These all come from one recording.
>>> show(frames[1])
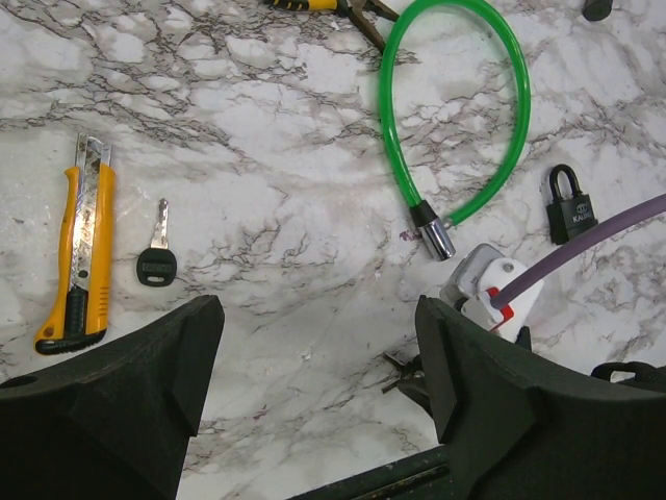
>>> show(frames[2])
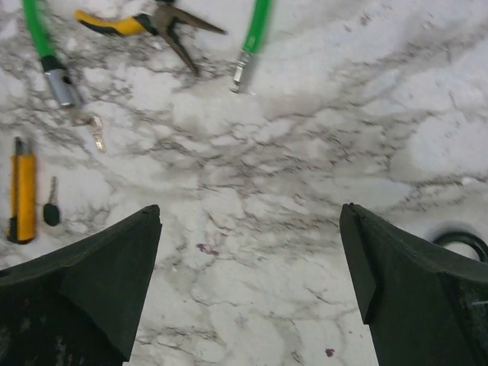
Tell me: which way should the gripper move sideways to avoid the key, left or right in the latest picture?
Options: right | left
right
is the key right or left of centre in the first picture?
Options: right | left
left
